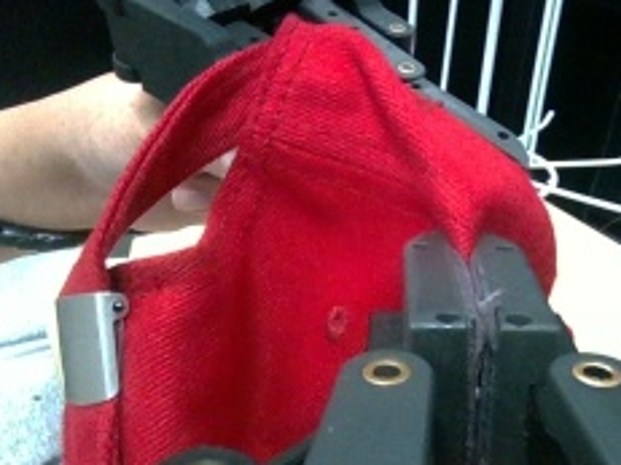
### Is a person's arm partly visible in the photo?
Yes, it is.

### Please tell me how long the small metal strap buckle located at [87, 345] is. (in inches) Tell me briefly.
0.7 in or so.

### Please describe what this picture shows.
A red fabric cap with a metal buckle on its strap is held by dark gripper jaws, with part of a person's arm and some white wire bars in the background.

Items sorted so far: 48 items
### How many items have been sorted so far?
So far, 48 items have been sorted.

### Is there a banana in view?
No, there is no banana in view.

